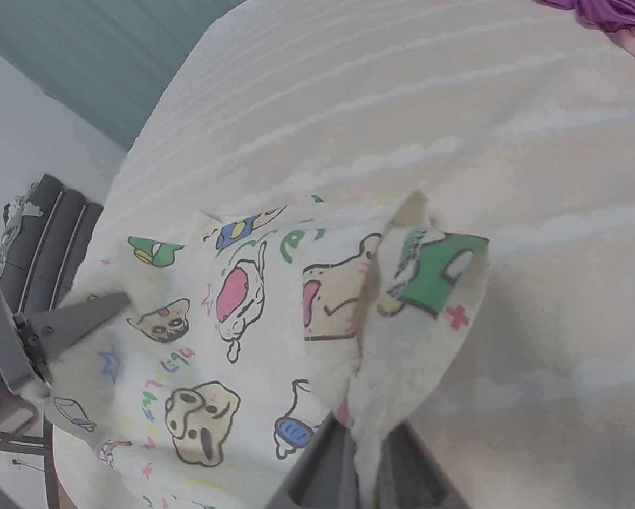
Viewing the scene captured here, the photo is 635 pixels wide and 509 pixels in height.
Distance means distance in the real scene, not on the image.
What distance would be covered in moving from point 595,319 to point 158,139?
0.655 metres

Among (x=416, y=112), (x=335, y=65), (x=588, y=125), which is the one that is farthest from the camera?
(x=335, y=65)

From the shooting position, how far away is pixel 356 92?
0.787 feet

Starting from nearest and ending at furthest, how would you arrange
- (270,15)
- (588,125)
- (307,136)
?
1. (588,125)
2. (307,136)
3. (270,15)

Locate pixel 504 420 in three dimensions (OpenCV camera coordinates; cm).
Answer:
(8.2, 7.5, 9.6)

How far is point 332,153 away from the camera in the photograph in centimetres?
21.9

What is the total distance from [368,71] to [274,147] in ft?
0.397

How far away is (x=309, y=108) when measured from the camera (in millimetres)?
264

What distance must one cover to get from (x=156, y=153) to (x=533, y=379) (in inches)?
22.83

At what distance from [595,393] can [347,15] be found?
1.646ft

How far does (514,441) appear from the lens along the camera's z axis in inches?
3.53

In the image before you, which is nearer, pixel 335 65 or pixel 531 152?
pixel 531 152

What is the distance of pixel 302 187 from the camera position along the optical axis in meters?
0.220

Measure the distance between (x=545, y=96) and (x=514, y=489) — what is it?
241 mm

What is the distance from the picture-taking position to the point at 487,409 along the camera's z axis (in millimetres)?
102

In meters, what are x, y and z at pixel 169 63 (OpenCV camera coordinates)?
(-0.917, -1.123, 1.396)

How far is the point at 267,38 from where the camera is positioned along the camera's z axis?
0.445 metres

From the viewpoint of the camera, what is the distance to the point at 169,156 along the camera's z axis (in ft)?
1.350

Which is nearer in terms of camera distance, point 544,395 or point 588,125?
point 544,395

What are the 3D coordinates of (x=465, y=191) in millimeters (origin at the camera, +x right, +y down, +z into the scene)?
(87, -38, 149)

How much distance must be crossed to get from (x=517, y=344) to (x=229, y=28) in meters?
0.979

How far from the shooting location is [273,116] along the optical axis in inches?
11.51

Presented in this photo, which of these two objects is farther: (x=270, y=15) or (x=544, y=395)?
(x=270, y=15)
